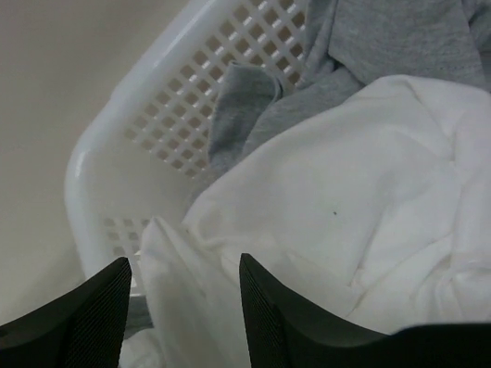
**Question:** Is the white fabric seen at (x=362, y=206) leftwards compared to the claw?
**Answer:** No.

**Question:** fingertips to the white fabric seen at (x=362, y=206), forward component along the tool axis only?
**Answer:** 3.1 centimetres.

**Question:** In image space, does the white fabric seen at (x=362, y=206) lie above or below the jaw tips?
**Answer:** Above.

